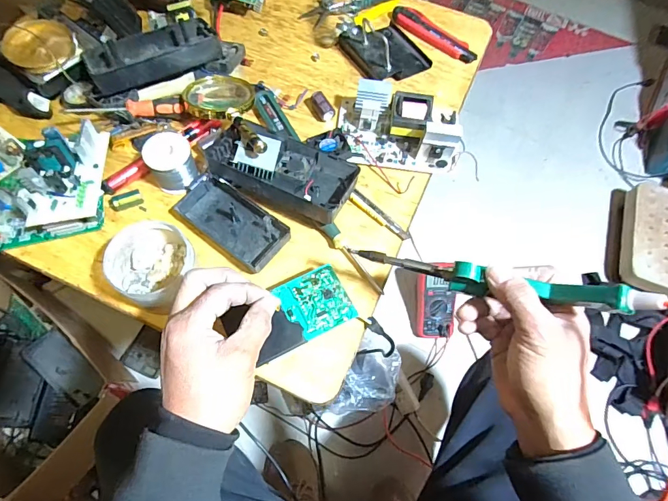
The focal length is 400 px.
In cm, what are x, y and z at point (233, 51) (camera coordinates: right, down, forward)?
(-14.3, -28.2, 56.8)

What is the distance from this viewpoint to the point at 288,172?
18.80 inches

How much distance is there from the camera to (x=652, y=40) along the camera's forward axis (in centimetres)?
144.4

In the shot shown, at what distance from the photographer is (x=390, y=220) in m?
0.49

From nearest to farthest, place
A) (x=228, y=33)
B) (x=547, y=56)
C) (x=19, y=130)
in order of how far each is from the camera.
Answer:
(x=19, y=130), (x=228, y=33), (x=547, y=56)

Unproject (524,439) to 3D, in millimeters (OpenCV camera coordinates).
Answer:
(157, 156, 327)

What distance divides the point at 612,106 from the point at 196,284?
58.95 inches

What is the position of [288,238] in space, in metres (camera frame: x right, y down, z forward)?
(-0.052, -0.014, 0.455)

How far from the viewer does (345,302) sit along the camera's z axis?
1.323 feet

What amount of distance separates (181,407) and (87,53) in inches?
19.69

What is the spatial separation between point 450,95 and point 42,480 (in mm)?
895

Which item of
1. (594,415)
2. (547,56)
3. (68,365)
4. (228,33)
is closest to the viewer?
(228,33)

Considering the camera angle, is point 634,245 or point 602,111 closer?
point 634,245

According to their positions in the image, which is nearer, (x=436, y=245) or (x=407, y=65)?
(x=407, y=65)

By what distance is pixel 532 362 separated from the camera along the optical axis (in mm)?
299

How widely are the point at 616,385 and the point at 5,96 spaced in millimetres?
1289

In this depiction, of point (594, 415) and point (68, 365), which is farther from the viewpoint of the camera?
point (594, 415)

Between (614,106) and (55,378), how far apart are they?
1.71 metres

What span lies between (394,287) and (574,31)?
3.958 ft

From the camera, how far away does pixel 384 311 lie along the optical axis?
1.01 m

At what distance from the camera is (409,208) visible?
0.50 m

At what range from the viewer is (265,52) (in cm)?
60.4

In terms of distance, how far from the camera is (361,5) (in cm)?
63.9
